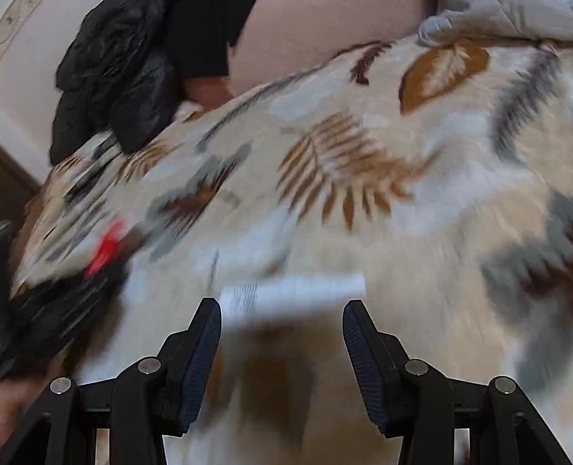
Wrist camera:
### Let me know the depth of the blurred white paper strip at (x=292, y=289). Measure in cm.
Its depth is about 19.4cm.

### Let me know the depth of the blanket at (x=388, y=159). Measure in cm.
Its depth is about 25.0cm.

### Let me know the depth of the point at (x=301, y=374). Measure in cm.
Its depth is about 18.2cm.

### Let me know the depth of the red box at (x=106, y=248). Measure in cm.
Its depth is about 32.6cm.

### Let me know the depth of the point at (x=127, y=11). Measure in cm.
Its depth is about 39.2cm.

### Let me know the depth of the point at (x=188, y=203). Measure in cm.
Its depth is about 33.9cm.

